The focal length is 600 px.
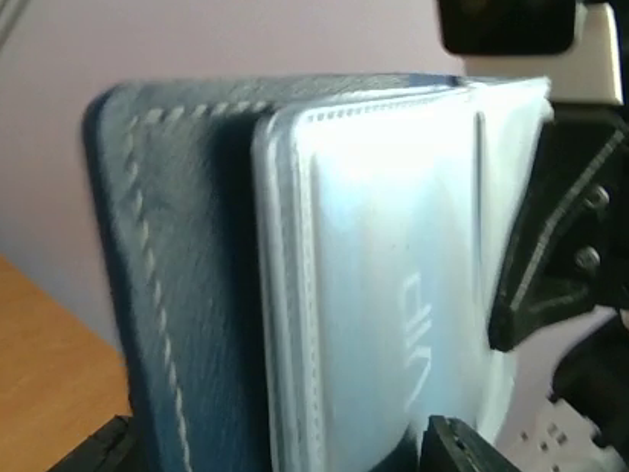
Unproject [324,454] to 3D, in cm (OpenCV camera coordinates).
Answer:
(0.1, 2.9, 7.9)

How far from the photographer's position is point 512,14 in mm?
185

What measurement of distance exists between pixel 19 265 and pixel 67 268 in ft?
0.248

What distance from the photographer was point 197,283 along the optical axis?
0.063m

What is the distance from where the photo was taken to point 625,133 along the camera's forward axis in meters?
0.183

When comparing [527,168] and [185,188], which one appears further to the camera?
[527,168]

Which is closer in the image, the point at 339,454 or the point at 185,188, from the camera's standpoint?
the point at 185,188

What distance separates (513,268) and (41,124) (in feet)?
2.604

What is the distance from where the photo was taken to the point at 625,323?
46.0cm

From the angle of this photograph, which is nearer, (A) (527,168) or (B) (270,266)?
(B) (270,266)

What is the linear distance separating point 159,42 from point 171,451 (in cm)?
78.8

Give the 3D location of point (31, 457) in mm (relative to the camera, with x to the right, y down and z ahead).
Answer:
(-262, 205, 536)

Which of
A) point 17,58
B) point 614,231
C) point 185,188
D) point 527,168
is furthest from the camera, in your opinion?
point 17,58

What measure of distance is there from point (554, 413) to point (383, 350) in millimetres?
437

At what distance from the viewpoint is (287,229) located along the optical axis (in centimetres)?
6.7

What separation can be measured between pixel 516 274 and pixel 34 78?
81.1 centimetres

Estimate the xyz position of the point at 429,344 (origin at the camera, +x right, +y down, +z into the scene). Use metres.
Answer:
(0.020, 0.019, 0.107)

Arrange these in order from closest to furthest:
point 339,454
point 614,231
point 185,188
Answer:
point 185,188 < point 339,454 < point 614,231

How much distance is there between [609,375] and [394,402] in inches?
16.93

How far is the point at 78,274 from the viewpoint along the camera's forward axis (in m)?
0.816

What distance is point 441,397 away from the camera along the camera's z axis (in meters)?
0.115

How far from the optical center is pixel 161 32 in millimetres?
773

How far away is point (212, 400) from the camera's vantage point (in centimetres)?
6.6
